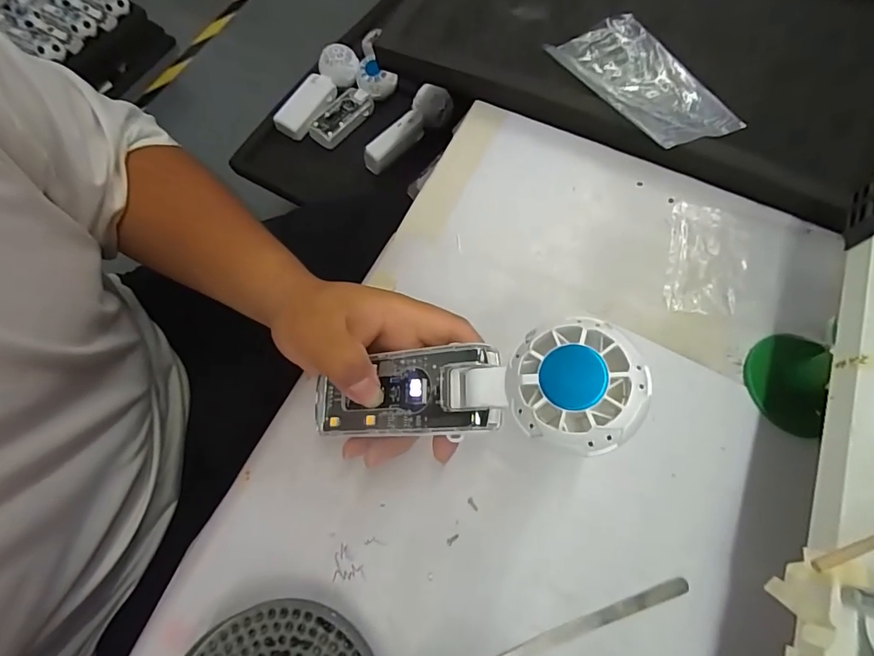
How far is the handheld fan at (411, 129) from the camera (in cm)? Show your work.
Opposite edges: (446, 90), (371, 172)
Physical span ~ 16.7 cm
Apparent span = sqrt((446 - 371)**2 + (172 - 90)**2) = 111 px
Focal length ~ 460 px
Distance from the camera = focal length * physical span / apparent span = 460 * 16.7 / 111 = 69.2 cm
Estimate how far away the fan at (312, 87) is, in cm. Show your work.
Opposite edges: (350, 48), (286, 135)
Physical span ~ 16.7 cm
Apparent span = sqrt((350 - 286)**2 + (135 - 48)**2) = 108 px
Distance from the camera = focal length * physical span / apparent span = 460 * 16.7 / 108 = 71.1 cm
